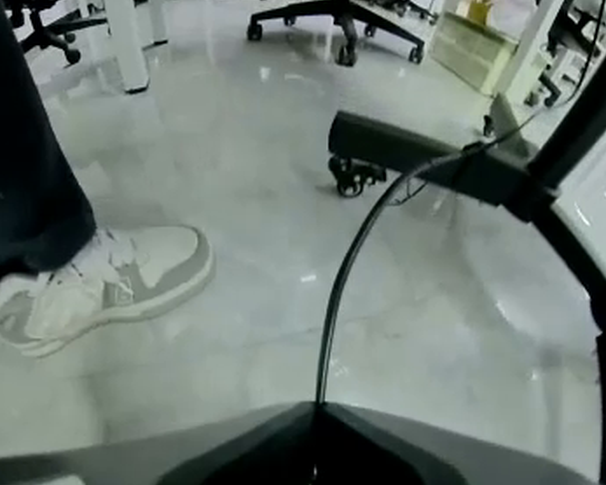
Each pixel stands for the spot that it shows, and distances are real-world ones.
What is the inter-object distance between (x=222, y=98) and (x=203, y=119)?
0.320 feet

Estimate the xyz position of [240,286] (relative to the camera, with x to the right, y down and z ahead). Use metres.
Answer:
(-0.069, 0.048, 0.281)

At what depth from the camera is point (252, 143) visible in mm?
442

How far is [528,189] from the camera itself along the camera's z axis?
268mm

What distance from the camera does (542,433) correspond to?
193mm

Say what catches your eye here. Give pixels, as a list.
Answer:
- cable (337, 292)

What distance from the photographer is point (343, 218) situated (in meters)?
0.358

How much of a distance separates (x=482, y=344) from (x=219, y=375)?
0.303m

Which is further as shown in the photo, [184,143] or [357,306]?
[184,143]

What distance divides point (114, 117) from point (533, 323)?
84.3 centimetres

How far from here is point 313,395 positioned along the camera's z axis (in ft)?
0.721

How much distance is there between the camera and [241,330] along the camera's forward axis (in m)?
0.252

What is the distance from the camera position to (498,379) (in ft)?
0.777

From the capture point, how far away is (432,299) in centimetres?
29.6

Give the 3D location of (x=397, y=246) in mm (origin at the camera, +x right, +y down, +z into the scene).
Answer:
(126, 4, 340)

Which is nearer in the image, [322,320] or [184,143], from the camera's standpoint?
[322,320]

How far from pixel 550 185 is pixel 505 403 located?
276 millimetres

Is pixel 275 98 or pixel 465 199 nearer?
pixel 465 199
